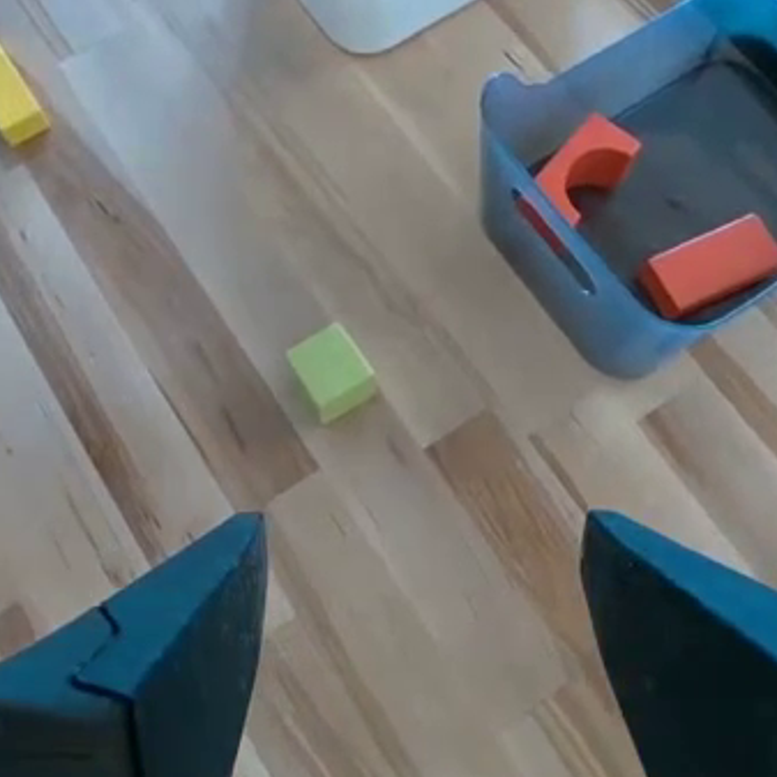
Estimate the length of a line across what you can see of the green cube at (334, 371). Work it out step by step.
Actual size: about 2.9 cm
Edges: (306, 387), (362, 356)
Size in the image = sqrt((362 - 306)^2 + (387 - 356)^2) = 64 px
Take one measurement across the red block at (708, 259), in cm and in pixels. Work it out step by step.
Actual size: about 3.2 cm
Edges: (699, 238), (725, 297)
Size in the image = sqrt((725 - 699)^2 + (297 - 238)^2) = 64 px
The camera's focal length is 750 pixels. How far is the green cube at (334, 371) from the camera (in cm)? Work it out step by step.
Depth = focal length * actual size / size in the image = 750 * 2.9 / 64 = 34.0 cm
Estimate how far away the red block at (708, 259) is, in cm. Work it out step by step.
Depth = focal length * actual size / size in the image = 750 * 3.2 / 64 = 37.5 cm
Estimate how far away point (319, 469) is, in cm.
34.9
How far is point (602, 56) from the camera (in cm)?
35.1
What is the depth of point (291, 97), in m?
0.41
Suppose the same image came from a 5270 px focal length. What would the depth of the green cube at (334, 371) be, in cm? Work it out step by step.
Depth = focal length * actual size / size in the image = 5270 * 2.9 / 64 = 238.8 cm
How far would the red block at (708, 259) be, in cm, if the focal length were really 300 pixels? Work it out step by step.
Depth = focal length * actual size / size in the image = 300 * 3.2 / 64 = 15.0 cm
